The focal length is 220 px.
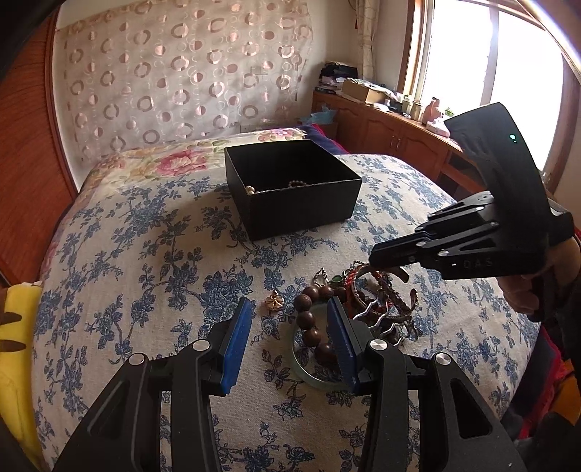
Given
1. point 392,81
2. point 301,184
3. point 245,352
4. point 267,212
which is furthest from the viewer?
point 392,81

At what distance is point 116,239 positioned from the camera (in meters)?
0.213

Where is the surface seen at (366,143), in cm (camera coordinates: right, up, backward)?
(60.0, 82.3, -156.1)

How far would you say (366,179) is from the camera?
0.353 metres

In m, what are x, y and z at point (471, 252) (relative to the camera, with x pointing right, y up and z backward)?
(0.111, -0.003, -0.103)

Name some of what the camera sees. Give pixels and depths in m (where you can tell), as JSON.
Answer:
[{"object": "small gold flower brooch", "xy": [274, 300], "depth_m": 0.176}, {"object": "black box", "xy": [298, 203], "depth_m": 0.216}, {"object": "silver hair comb", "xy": [384, 318], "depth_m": 0.163}, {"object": "cluttered wooden cabinet", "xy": [391, 127], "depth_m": 1.291}, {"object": "pale green bangle", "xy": [314, 380]}, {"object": "yellow cushion", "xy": [14, 326]}]

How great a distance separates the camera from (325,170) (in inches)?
11.34

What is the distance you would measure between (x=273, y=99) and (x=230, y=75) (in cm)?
48.5

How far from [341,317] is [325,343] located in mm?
66

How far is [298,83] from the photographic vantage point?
174.1 cm

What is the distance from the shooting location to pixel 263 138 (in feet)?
3.996

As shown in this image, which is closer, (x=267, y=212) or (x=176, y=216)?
(x=267, y=212)

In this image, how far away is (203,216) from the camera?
0.252 m

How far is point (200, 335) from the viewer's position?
15.3cm

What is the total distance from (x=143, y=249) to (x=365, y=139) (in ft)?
5.780

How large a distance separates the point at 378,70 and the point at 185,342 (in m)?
2.408

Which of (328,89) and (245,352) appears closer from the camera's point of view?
(245,352)

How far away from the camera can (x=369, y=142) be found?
5.023 ft
